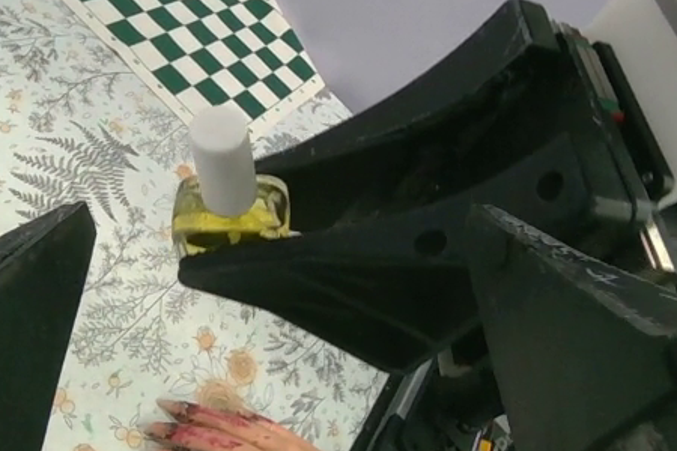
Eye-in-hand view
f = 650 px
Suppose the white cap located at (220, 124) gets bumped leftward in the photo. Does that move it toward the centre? no
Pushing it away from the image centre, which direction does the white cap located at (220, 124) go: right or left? left
